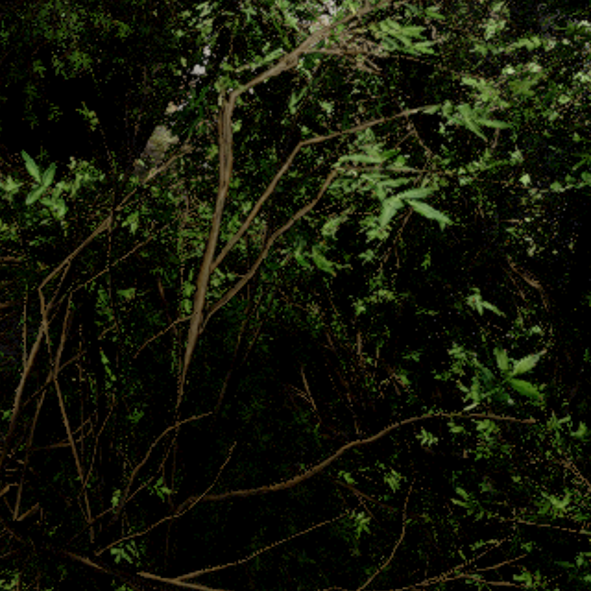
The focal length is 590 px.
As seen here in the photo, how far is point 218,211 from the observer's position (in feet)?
4.79

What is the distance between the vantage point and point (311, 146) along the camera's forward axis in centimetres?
438

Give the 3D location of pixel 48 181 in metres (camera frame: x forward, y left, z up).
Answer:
(1.49, 0.66, 0.30)

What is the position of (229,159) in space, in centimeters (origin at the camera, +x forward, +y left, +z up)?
(144, 17, 33)

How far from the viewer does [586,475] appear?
404cm

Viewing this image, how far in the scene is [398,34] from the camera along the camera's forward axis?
71.6 inches

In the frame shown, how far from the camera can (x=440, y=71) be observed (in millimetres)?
5217

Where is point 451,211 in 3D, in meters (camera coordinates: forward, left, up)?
(5.17, -1.25, 0.70)

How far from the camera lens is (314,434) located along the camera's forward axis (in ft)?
8.74

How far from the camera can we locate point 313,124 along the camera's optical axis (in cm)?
472

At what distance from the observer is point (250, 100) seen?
427cm

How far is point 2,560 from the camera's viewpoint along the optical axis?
4.73 ft
